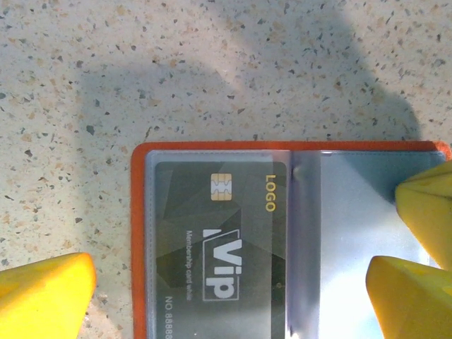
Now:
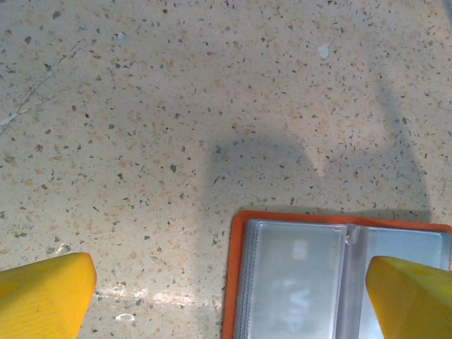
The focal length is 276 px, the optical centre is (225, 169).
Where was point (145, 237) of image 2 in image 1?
[77, 220]
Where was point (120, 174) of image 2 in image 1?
[28, 151]
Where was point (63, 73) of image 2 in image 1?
out of view
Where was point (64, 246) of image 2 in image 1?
out of view
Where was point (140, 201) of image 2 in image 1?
[60, 178]
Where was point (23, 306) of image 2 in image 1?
on the gripper
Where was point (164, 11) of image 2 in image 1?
out of view
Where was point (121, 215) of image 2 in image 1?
[42, 199]
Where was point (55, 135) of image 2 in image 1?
out of view
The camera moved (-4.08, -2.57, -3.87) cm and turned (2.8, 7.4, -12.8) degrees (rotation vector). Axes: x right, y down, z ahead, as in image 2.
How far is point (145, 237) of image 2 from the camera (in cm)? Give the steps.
Same point in image 1: (77, 220)
Lens distortion: small
Corrected for the turn = (77, 220) rotated by (-2.8, -7.4, 12.8) degrees = (16, 197)
Disparity in x = 16 - 145 = -129 px
Pixels from centre = 16 - 225 = -209 px
Depth = (focal length * move right - pixels from centre * move ahead) / disparity = (276 * (-4.08) - (-209) * (-3.87)) / (-129) = (-1126.08 - 808.83) / (-129) = -1934.91 / (-129) = 15.0 cm
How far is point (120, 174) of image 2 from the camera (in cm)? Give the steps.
Same point in image 1: (28, 151)
Lens distortion: small
Corrected for the turn = (28, 151) rotated by (-2.8, -7.4, 12.8) degrees = (-21, 111)
Disparity in x = -21 - 120 = -141 px
Pixels from centre = -21 - 225 = -246 px
Depth = (focal length * move right - pixels from centre * move ahead) / disparity = (276 * (-4.08) - (-246) * (-3.87)) / (-141) = (-1126.08 - 952.02) / (-141) = -2078.1 / (-141) = 14.7 cm
